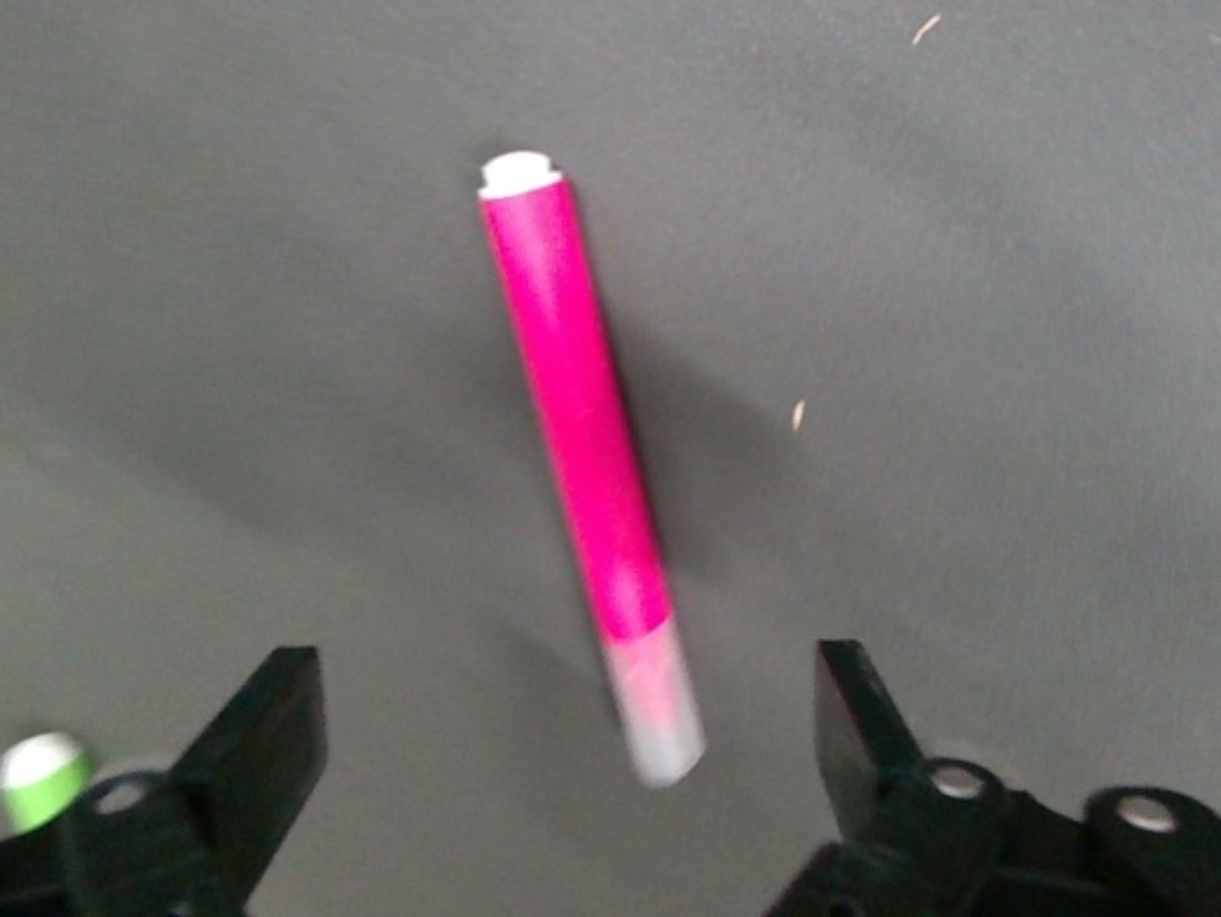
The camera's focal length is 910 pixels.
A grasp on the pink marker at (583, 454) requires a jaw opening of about 1.6 cm.
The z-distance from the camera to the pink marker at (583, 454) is 17.3 cm.
